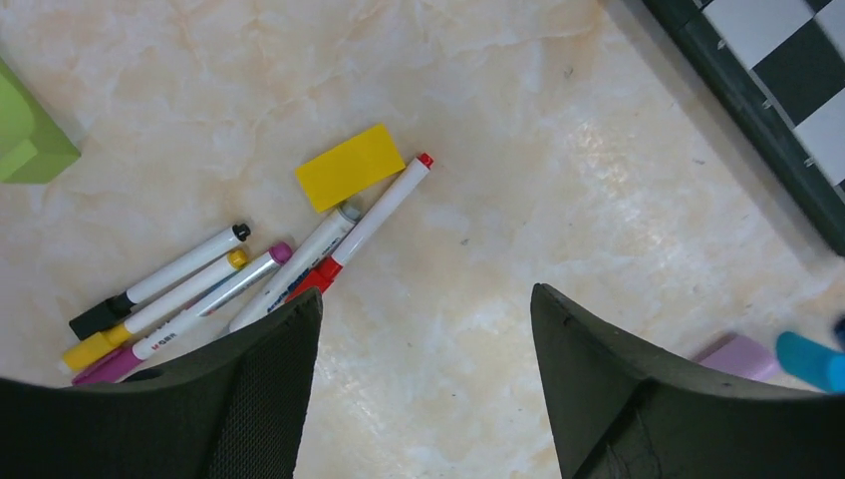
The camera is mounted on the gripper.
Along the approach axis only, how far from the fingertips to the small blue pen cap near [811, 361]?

1.1 centimeters

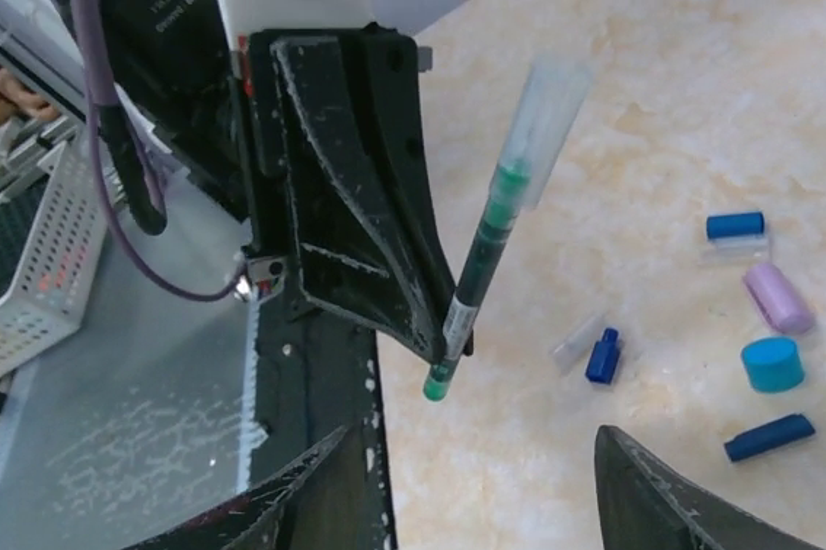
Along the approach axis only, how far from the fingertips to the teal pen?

6.7 centimeters

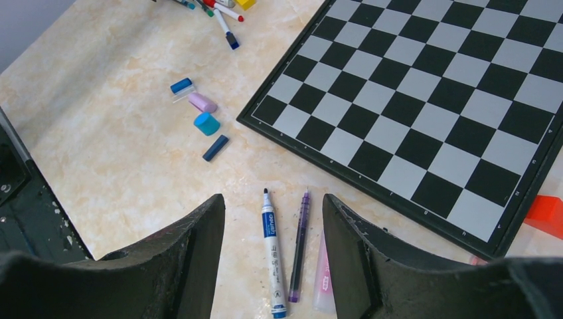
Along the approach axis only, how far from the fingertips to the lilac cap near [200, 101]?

24.9 centimeters

